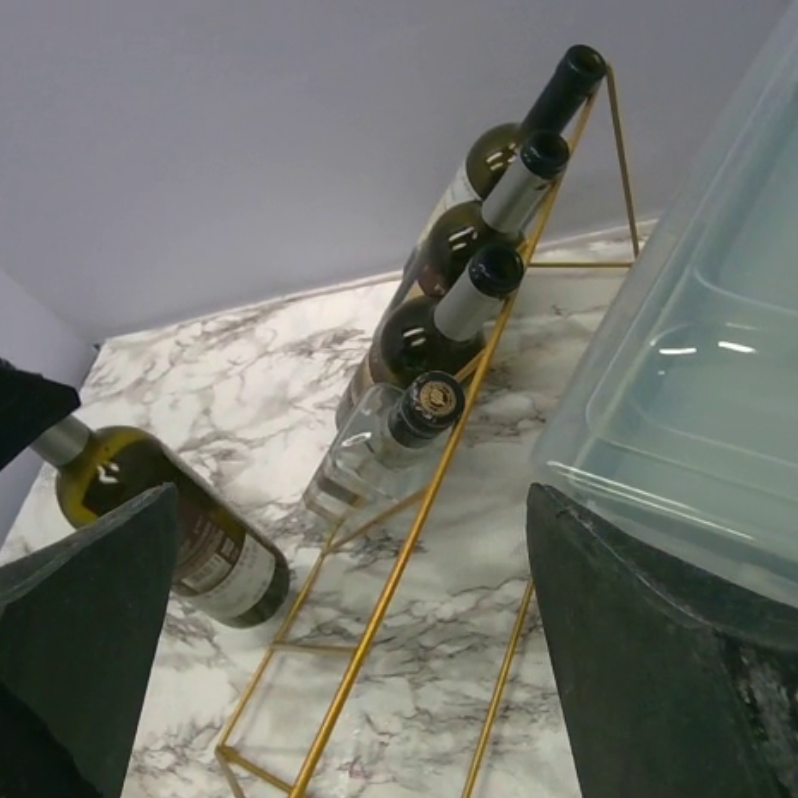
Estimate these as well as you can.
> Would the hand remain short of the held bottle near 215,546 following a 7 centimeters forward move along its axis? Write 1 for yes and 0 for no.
1
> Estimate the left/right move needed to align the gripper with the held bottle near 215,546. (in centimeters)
10.3 centimeters to the left
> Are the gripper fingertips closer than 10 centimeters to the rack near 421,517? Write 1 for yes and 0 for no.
0
